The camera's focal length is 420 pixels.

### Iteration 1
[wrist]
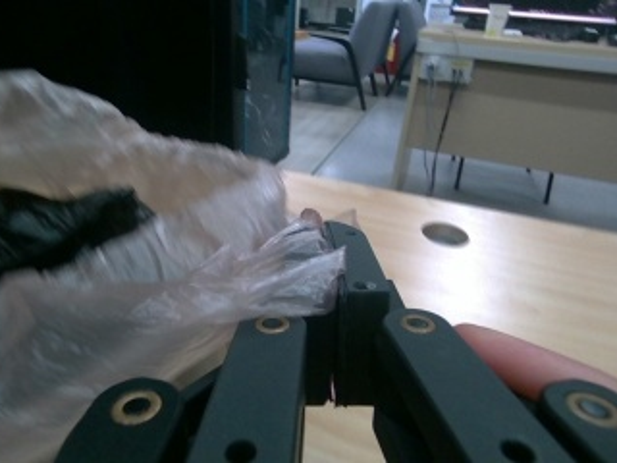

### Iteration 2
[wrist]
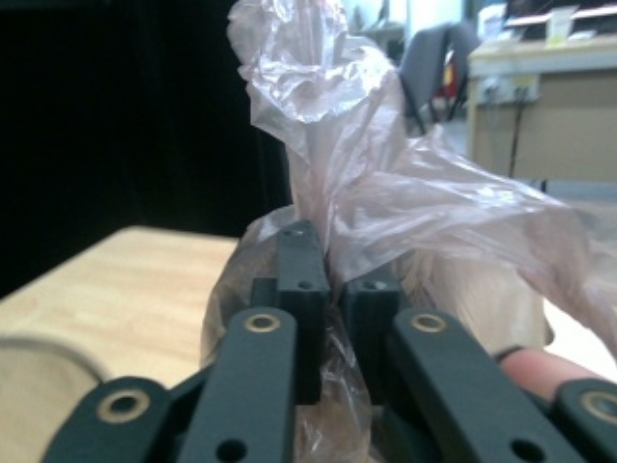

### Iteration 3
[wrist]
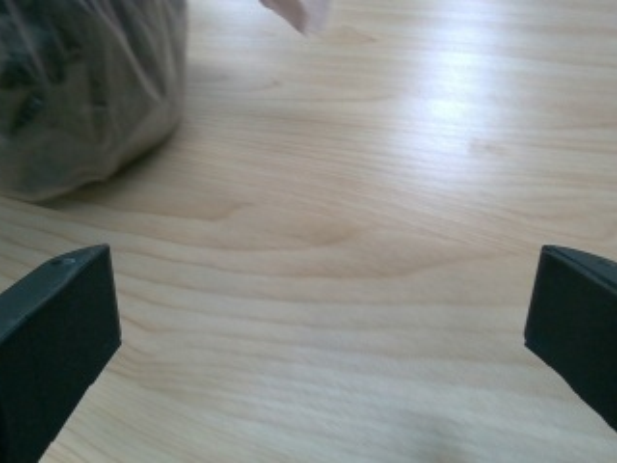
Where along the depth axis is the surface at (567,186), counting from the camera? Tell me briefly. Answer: About 0.6ft.
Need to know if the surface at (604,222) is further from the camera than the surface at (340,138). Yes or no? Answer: No
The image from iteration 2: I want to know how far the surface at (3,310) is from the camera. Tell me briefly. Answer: Roughly 1.5ft from the viewpoint.
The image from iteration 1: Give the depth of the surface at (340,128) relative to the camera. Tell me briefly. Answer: Maybe 9.3ft.
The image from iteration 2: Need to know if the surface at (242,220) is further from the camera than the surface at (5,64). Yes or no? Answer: Yes
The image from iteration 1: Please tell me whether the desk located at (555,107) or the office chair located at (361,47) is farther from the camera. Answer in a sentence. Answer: The more distant is the office chair.
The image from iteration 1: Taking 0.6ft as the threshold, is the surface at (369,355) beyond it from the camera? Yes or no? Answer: No
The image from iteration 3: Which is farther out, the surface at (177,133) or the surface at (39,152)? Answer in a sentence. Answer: The surface at (177,133) is the more distant one.
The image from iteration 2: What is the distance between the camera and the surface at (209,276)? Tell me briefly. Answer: Maybe 1.6ft.
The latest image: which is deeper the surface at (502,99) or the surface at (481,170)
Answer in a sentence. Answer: The surface at (502,99) is farther.
